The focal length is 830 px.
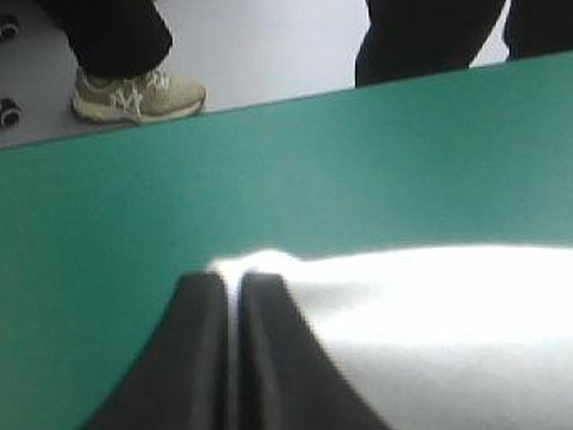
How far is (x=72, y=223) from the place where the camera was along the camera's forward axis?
636mm

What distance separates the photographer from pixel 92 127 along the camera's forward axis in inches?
69.28

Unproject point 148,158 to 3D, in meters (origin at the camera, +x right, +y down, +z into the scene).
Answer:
(-0.113, -0.046, 0.674)

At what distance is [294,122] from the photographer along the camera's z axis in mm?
690

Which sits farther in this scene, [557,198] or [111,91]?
[111,91]

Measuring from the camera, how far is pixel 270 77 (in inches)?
72.27

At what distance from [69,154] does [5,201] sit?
6.4 cm

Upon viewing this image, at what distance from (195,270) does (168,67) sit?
1.332 m

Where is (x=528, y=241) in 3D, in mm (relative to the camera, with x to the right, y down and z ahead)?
(172, 18, 613)

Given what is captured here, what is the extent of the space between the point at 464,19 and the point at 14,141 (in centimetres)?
110.0

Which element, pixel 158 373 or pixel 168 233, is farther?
pixel 168 233

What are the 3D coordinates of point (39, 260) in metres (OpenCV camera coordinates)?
(-0.184, 0.034, 0.617)

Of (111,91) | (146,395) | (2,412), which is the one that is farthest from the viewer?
(111,91)

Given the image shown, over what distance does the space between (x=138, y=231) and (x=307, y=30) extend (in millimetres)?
1373

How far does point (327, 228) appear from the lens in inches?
24.67

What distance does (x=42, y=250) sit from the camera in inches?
24.53

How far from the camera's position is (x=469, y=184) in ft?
2.115

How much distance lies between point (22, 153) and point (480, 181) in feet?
1.212

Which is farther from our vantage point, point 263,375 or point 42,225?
point 42,225

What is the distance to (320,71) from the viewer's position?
184.0 centimetres

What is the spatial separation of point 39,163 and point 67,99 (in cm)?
119.3

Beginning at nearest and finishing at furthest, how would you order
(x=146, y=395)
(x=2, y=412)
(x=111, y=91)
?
(x=146, y=395), (x=2, y=412), (x=111, y=91)

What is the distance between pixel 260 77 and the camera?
1837 mm
